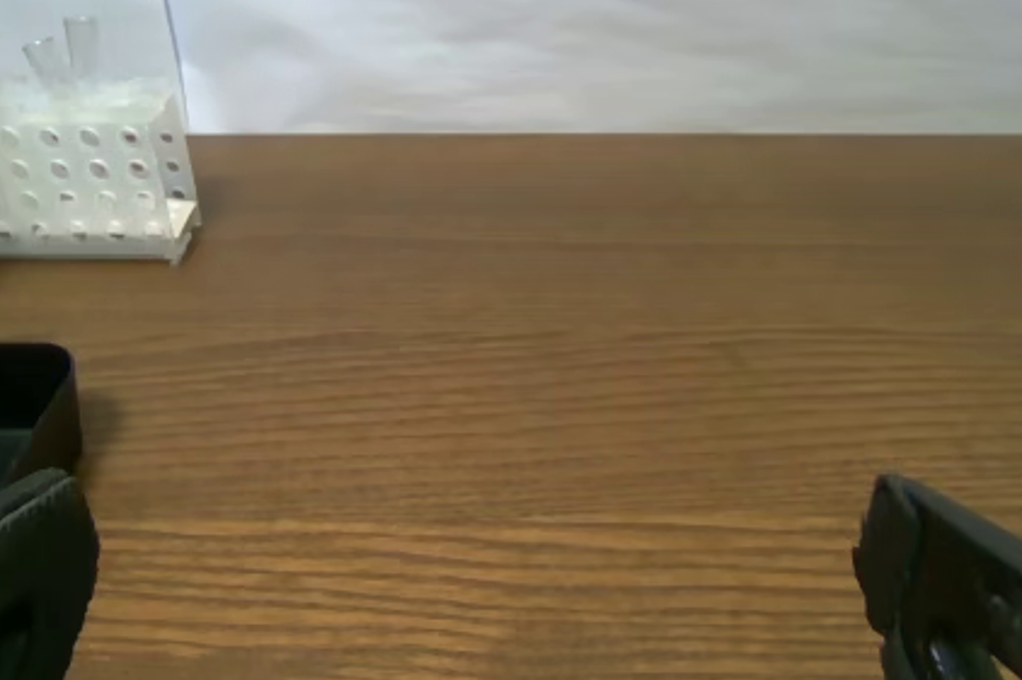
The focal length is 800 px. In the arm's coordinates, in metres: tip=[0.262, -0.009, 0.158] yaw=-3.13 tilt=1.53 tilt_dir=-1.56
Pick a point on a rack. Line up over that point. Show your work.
Rack: pixel (20, 175)
Where the gripper would land: below the image
Gap right in the image: about -0.261 m
Gap up in the image: about 0.337 m
Image right, in the arm's axes = (cos(yaw), sin(yaw)) = (cos(-3.13), sin(-3.13)) = (-1.000, -0.012)
Image up, in the arm's axes = (-sin(yaw), cos(yaw)) = (0.012, -1.000)
Move = gap right * image right + gap up * image up = -0.261 * (-1.000, -0.012) + 0.337 * (0.012, -1.000) = (0.265, -0.334) m
Goal = tip + move = (0.262, -0.009) + (0.265, -0.334) = (0.527, -0.343) m
Length of the move = sqrt(0.265^2 + (-0.334)^2) = 0.426 m
Lined up to begin with (within 0.02 m)? 0.426 >= 0.02, so no
